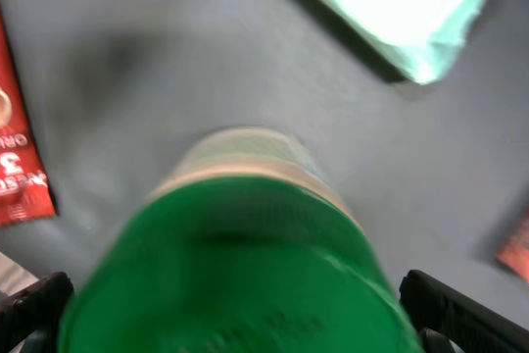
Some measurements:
Which way in the image would the red packet at (524, 254) need to slide to cover the mint pouch, right or left?

left

To place a cup beside the mint pouch on the side away from the red packet at (524, 254), should it go right or left of the mint pouch in the image?

left

